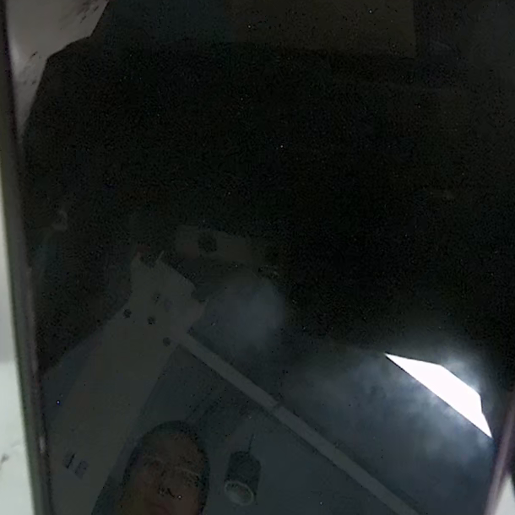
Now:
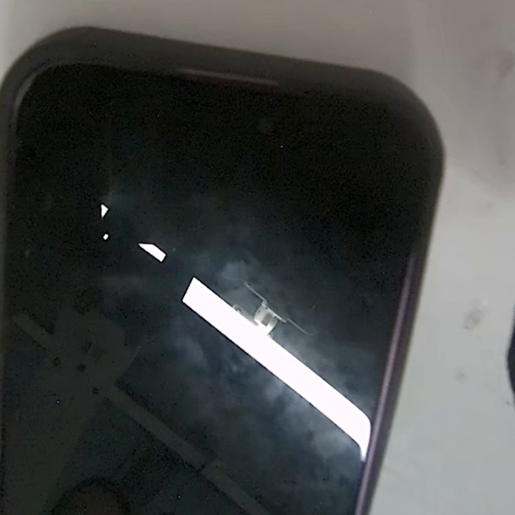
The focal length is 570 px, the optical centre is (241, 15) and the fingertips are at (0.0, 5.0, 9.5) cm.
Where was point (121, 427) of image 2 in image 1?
[195, 372]
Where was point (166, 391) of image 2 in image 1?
[241, 343]
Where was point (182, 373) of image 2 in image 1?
[258, 332]
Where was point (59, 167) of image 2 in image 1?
[82, 87]
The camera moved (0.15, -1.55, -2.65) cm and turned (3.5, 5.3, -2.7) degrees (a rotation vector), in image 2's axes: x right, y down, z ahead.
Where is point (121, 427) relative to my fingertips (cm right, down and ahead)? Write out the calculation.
Same point in image 1: (195, 372)
Lens distortion: small
Without the rotation = (195, 372) rotated by (-3.5, -5.3, 2.7) degrees = (120, 424)
Disparity in y = 424 - 427 = -3 px, too small to triangulate
Depth: about 11.0 cm
Right of the camera: about -2.3 cm
Down from the camera: about 7.5 cm
Offset = (right, down, depth) - fingertips = (-2.3, 7.5, 11.0) - (0.0, 5.0, 9.5) = (-2.3, 2.5, 1.5) cm
Between the fingers? no
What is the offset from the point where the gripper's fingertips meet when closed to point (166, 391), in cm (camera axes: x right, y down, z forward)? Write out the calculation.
Same point in image 1: (241, 343)
Lens distortion: small
Without the rotation = (241, 343) rotated by (-3.5, -5.3, 2.7) degrees = (170, 392)
Disparity in x = 170 - 166 = 4 px, too small to triangulate
Depth: about 10.8 cm
Right of the camera: about -1.4 cm
Down from the camera: about 6.7 cm
Offset = (right, down, depth) - fingertips = (-1.4, 6.7, 10.8) - (0.0, 5.0, 9.5) = (-1.4, 1.7, 1.3) cm
Between the fingers? no
